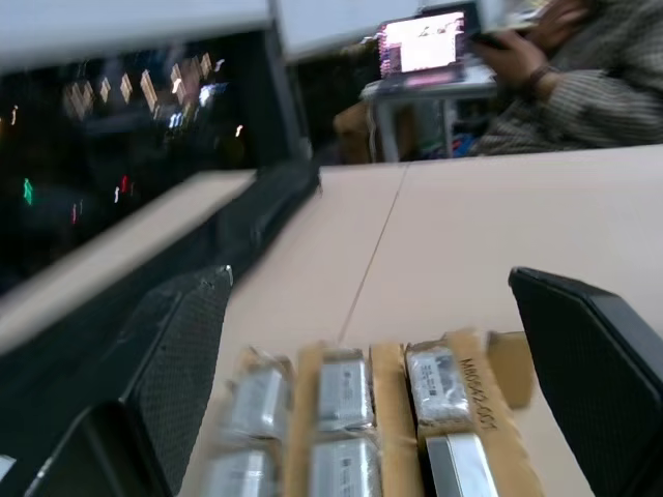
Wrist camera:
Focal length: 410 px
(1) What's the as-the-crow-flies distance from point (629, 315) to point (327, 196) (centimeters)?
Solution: 51
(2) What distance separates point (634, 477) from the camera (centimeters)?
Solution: 6
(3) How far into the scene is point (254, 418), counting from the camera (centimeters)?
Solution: 20
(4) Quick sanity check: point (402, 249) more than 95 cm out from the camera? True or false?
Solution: false
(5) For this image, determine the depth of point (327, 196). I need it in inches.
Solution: 23
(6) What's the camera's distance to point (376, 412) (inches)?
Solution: 8
